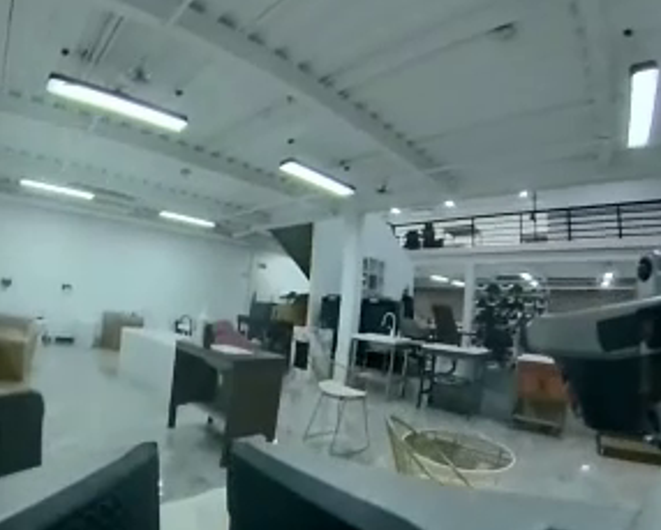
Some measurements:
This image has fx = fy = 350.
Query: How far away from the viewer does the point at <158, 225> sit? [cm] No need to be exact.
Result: Approximately 468 cm.
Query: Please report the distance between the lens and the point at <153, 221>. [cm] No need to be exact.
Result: Approximately 462 cm.
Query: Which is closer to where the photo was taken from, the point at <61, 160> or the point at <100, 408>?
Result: The point at <100, 408>.
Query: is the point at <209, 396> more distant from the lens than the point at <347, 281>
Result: No.
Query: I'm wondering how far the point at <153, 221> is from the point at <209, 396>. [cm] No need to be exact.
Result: Approximately 312 cm.
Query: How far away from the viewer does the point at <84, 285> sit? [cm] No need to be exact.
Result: Approximately 401 cm.
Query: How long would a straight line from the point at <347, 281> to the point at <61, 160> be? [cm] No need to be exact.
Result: Approximately 442 cm.
